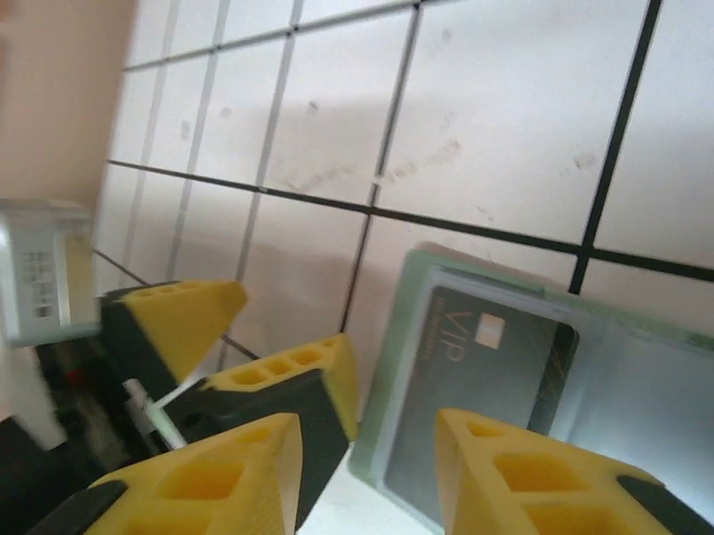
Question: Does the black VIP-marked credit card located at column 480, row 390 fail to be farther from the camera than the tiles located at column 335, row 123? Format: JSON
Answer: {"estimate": "yes"}

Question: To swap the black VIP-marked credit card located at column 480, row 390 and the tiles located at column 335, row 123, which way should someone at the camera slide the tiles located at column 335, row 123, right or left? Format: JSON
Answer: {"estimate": "right"}

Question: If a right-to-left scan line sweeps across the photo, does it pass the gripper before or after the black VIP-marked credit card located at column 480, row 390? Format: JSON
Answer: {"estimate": "after"}

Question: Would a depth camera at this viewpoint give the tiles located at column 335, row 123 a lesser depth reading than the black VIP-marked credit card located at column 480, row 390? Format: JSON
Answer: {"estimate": "no"}

